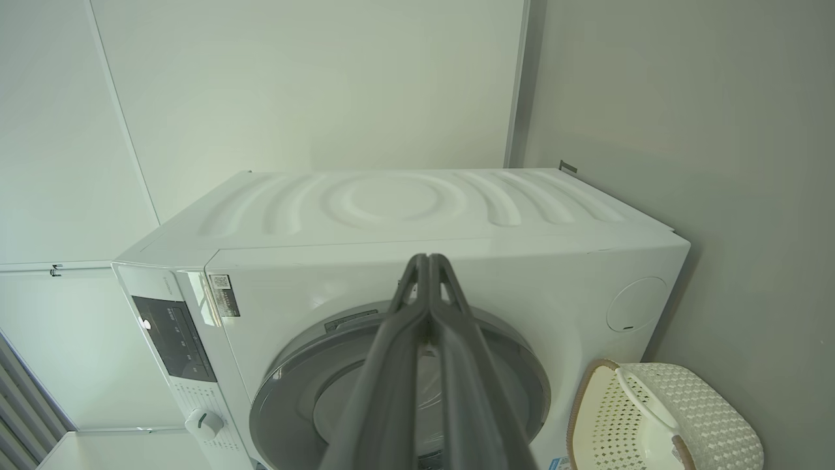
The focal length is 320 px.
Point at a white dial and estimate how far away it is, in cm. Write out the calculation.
Position in the image: (204, 423)
Opposite edges: (190, 414), (217, 434)
Apparent span = sqrt((217 - 190)^2 + (434 - 414)^2) = 34 px
True span: about 5.9 cm
Distance from the camera = focal length * true span / apparent span = 320 * 5.9 / 34 = 55.5 cm
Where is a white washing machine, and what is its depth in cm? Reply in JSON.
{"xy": [259, 279], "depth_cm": 43.4}
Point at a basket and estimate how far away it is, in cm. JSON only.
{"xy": [702, 436], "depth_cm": 39.2}
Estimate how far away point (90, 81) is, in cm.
82.1
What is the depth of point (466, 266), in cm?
45.2
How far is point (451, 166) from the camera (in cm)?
106.7
